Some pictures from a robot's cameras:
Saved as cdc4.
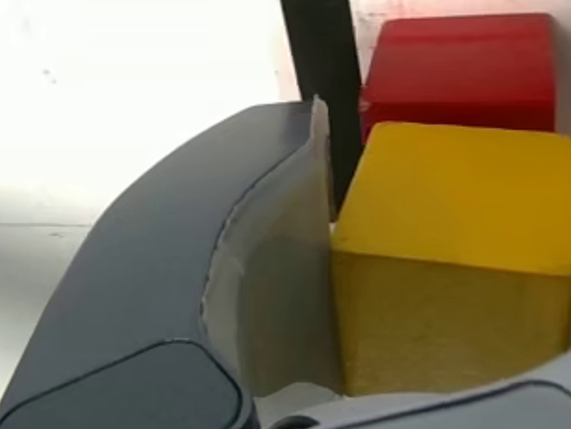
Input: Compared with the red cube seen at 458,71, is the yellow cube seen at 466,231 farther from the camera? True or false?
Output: False.
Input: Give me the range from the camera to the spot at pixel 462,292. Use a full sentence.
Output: In this image, the depth of the spot at pixel 462,292 is roughly 11.5 centimeters.
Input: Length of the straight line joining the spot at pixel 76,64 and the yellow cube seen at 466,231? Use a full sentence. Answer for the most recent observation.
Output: The distance from the spot at pixel 76,64 to the yellow cube seen at 466,231 is 14.0 centimeters.
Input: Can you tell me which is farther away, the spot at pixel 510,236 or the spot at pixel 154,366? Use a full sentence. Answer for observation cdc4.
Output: Of the spot at pixel 510,236 and the spot at pixel 154,366, the one with the larger depth is the spot at pixel 510,236.
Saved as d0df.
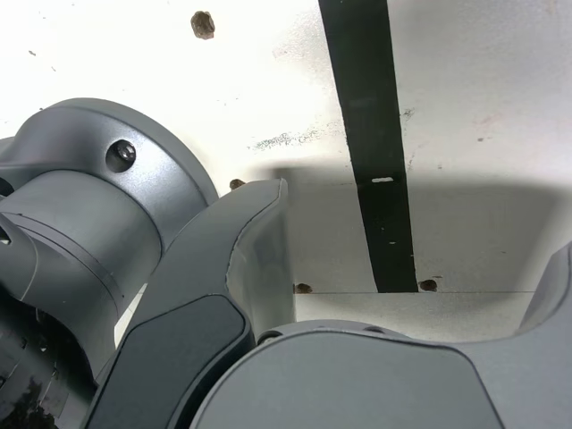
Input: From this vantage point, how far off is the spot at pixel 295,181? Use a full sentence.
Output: The distance between the lens and the spot at pixel 295,181 is 15.0 centimeters.
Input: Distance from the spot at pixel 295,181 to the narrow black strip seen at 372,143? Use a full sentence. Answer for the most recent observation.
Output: The actual distance between the narrow black strip seen at 372,143 and the spot at pixel 295,181 is close to 3.6 centimeters.
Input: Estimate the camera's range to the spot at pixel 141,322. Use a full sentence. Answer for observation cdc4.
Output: Along the camera's viewing axis, the spot at pixel 141,322 is 7.9 centimeters out.
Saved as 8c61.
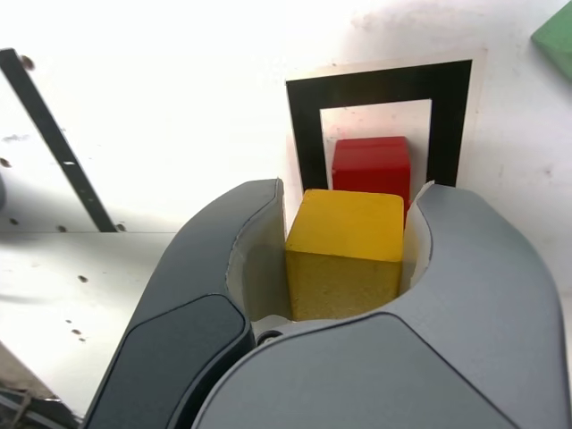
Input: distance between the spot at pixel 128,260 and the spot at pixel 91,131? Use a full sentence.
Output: The Euclidean distance from the spot at pixel 128,260 to the spot at pixel 91,131 measures 12.9 centimeters.
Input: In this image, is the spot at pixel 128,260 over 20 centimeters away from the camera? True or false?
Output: True.
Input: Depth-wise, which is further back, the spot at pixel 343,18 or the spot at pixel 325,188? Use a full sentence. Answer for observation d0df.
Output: From the camera's viewpoint, the farther of the spot at pixel 343,18 and the spot at pixel 325,188 is the spot at pixel 325,188.
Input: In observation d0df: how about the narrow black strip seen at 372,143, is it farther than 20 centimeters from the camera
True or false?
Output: False.
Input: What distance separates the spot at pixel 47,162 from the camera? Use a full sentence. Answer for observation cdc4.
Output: Measured from the camera, the spot at pixel 47,162 is 24.3 centimeters away.
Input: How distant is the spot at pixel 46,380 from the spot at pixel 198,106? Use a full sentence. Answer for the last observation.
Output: Going straight from the spot at pixel 198,106 to the spot at pixel 46,380 covers 56.4 centimeters.
